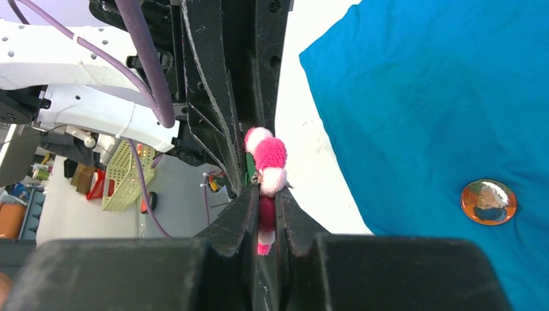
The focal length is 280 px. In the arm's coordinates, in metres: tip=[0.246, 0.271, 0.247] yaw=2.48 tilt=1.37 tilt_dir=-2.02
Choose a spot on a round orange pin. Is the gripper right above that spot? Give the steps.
Round orange pin: at (489, 199)
Spot straight below the gripper: (428, 231)
Error right in the image ≈ 0.061 m
Error up in the image ≈ 0.024 m
Image right, in the arm's axes = (cos(yaw), sin(yaw)) = (cos(2.48), sin(2.48)) = (-0.789, 0.614)
Image up, in the arm's axes = (-sin(yaw), cos(yaw)) = (-0.614, -0.789)
Move = error right × image right + error up × image up = 0.061 × (-0.789, 0.614) + 0.024 × (-0.614, -0.789) = (-0.063, 0.019) m
Target = tip + move = (0.246, 0.271) + (-0.063, 0.019) = (0.183, 0.290) m
Distance to move = √((-0.063)² + 0.019²) = 0.066 m
Lined up (within 0.02 m)? 0.066 ≥ 0.02, so no
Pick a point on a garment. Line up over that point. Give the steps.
Garment: at (428, 69)
Spot straight below the gripper: (428, 231)
Error right in the image ≈ 0.040 m
Error up in the image ≈ 0.191 m
Image right, in the arm's axes = (cos(yaw), sin(yaw)) = (cos(2.48), sin(2.48)) = (-0.789, 0.614)
Image up, in the arm's axes = (-sin(yaw), cos(yaw)) = (-0.614, -0.789)
Move = error right × image right + error up × image up = 0.040 × (-0.789, 0.614) + 0.191 × (-0.614, -0.789) = (-0.149, -0.126) m
Target = tip + move = (0.246, 0.271) + (-0.149, -0.126) = (0.097, 0.145) m
Distance to move = √((-0.149)² + (-0.126)²) = 0.195 m
Already lined up (within 0.02 m)? 0.195 ≥ 0.02, so no
